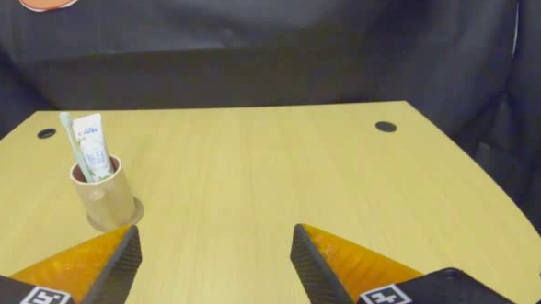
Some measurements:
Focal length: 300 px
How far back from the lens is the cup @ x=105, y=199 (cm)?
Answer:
33 cm
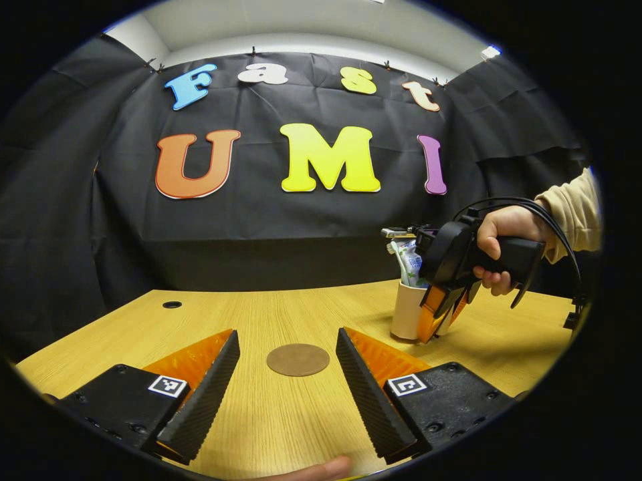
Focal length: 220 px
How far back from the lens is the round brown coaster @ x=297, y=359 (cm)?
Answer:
26 cm
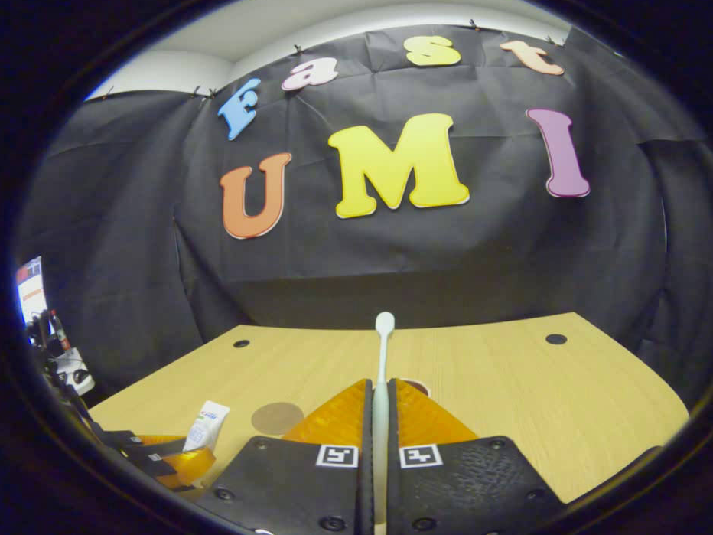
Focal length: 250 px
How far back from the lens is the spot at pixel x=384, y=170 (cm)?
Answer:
62 cm
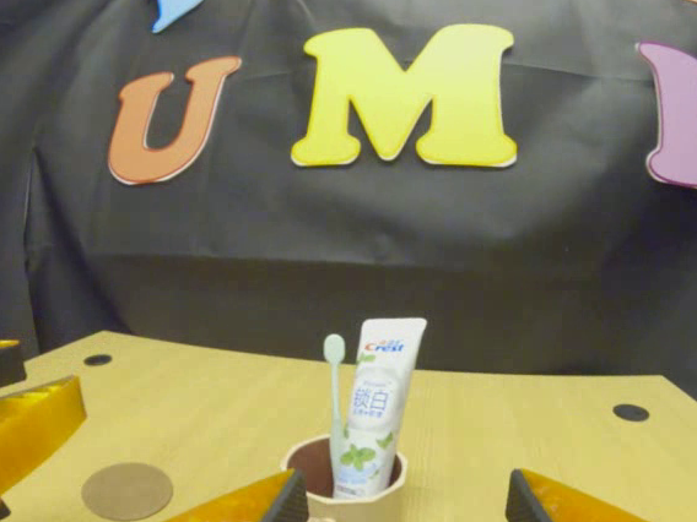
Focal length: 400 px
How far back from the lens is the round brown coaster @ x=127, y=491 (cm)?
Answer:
26 cm
